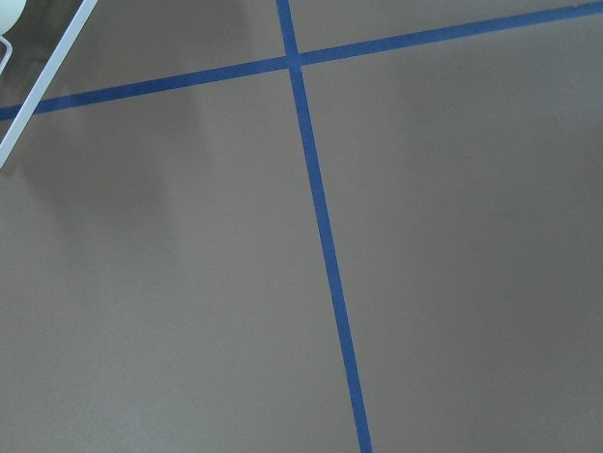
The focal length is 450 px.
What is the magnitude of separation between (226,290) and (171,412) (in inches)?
4.29

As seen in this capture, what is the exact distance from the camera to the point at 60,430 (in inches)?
14.23

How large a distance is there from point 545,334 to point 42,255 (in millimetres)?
416

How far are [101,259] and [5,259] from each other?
76 millimetres

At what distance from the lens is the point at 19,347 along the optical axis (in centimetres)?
35.9

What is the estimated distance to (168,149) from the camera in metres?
0.359

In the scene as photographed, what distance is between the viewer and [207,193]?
1.185 feet

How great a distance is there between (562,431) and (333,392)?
19.7cm

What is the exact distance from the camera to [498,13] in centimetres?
36.5

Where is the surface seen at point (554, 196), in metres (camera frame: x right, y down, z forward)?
(0.208, -0.025, 0.371)

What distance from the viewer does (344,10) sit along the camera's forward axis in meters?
0.361

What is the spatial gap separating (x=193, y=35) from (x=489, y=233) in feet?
0.942

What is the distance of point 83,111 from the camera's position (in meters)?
0.356

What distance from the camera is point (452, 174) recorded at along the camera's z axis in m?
0.367

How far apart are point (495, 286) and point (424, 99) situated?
16.5cm

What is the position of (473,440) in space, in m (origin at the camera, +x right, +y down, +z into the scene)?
(0.143, 0.179, 0.373)

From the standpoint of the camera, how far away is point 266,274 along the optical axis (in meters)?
0.365

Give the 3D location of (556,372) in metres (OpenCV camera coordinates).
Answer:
(0.213, 0.122, 0.374)
